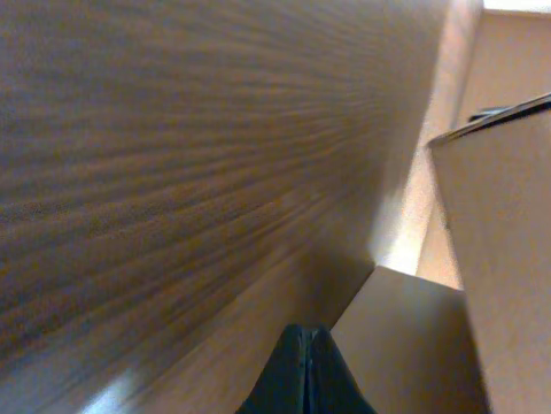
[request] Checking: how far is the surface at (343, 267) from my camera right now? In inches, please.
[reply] about 8.2 in
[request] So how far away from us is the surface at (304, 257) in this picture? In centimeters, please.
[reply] about 15.0 cm
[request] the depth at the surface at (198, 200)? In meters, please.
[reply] about 0.084 m
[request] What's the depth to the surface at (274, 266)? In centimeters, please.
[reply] about 12.7 cm
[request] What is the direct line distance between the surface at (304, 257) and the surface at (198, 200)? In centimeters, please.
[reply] about 7.5 cm
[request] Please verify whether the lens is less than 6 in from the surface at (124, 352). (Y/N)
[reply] Y
